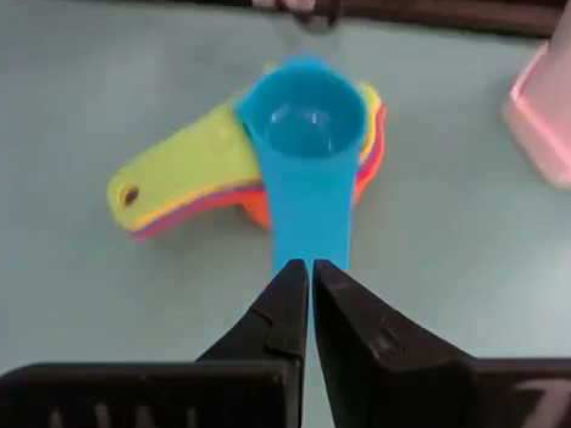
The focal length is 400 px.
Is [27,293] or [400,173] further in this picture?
[400,173]

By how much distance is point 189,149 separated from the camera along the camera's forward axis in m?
0.178

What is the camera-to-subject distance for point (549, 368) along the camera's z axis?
0.117 feet

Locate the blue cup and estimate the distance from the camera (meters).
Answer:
(301,118), 0.208 meters

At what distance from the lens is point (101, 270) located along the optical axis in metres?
0.213

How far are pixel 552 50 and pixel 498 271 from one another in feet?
0.439

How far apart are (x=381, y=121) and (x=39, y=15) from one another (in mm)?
272

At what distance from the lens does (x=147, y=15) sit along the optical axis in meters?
0.305

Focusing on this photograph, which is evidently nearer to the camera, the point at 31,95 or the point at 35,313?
the point at 35,313

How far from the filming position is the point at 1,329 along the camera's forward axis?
19.5cm

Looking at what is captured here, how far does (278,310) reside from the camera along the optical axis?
7.5 cm

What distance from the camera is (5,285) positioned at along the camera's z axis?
0.206m

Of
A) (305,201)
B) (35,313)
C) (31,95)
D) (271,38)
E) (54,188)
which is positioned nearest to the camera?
(305,201)

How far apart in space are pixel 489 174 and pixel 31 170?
0.288 m

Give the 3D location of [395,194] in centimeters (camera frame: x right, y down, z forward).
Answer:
(6.9, -1.2, 24.8)

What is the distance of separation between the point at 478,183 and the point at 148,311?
0.704 feet

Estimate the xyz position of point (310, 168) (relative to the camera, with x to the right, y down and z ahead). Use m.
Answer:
(0.011, -0.020, 0.176)

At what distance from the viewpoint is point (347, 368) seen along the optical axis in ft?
0.238
